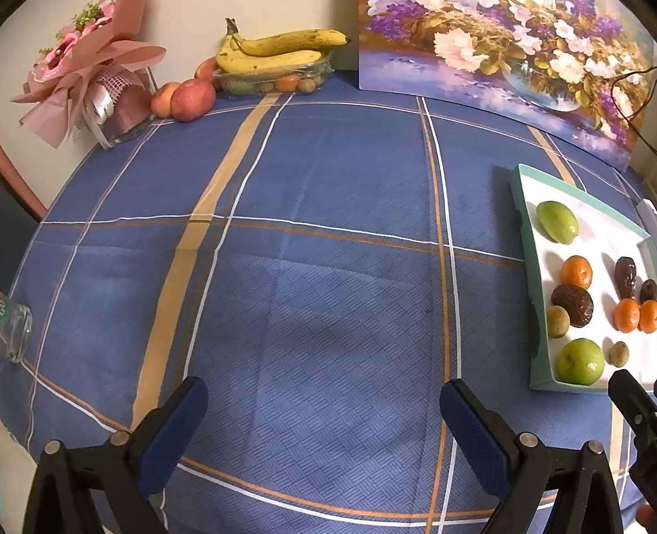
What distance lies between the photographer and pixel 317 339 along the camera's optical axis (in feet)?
0.620

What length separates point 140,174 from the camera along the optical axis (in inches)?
12.09

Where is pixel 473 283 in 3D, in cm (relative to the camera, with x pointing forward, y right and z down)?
(20.5, 11.7, 1.1)

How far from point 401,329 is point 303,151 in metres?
0.214

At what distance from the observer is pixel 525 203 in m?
0.211

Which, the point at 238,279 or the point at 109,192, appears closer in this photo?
the point at 238,279

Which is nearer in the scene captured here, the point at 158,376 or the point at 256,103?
the point at 158,376

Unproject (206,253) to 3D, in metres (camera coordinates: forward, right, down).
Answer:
(0.230, -0.107, -0.014)

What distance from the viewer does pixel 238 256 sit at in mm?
226

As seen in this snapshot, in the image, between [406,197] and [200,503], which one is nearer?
[200,503]

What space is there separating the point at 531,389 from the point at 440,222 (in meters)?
0.162

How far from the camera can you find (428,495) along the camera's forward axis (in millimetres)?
128

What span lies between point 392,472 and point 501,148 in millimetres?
378

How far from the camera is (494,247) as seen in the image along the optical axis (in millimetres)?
222

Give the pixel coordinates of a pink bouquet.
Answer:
[89, 76]

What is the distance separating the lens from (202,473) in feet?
0.459

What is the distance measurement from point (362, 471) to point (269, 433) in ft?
0.217

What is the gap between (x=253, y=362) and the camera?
0.596ft
